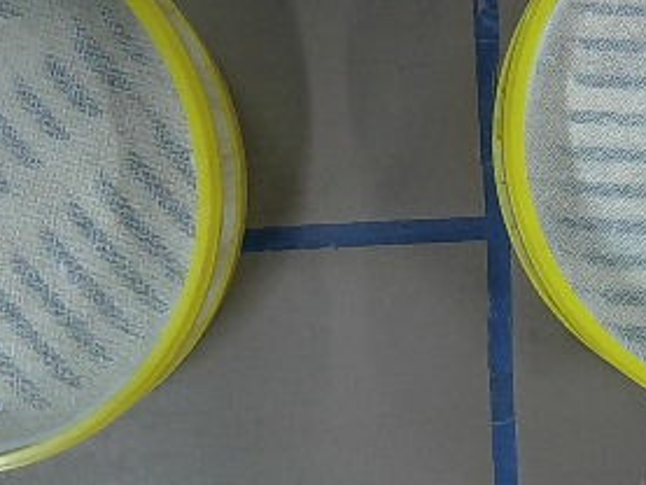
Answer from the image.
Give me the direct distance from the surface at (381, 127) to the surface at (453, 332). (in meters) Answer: 0.09 meters.
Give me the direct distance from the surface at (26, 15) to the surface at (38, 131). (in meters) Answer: 0.04 meters.
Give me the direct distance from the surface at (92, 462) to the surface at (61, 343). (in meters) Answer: 0.07 meters.
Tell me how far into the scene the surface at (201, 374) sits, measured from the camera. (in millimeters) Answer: 468 millimeters.
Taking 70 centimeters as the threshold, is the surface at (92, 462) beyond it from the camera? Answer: No.
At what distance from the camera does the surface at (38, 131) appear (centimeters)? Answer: 43 centimeters.
